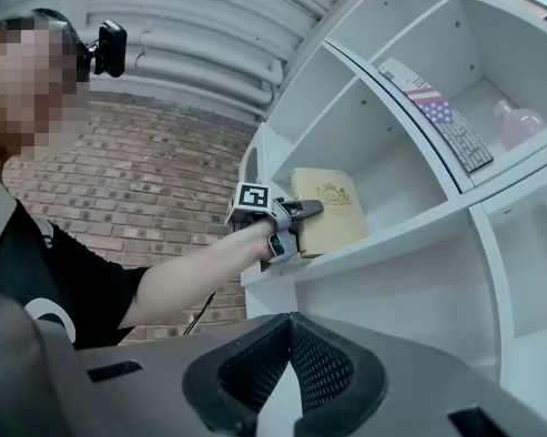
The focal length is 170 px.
Query: At what distance from the camera does the book near (x=334, y=204) appear?
Result: 38.4 cm or so.
Query: What depth would a depth sensor at the camera report for pixel (x=292, y=296)?
Result: I'd estimate 71.9 cm.
Query: Answer this for the image: pixel (x=363, y=229) closer to the camera than pixel (x=295, y=85)? Write 1 for yes and 0 for no.
Result: 1
Query: Could you estimate how far pixel (x=312, y=204) is from the camera?
Result: Depth: 35.1 cm.
Query: Of pixel (x=338, y=222) and pixel (x=240, y=151), which one is farther from the camera?
Result: I think pixel (x=240, y=151).
Query: So how far away from us is pixel (x=436, y=290) in this picture?
Result: I'd estimate 29.2 cm.
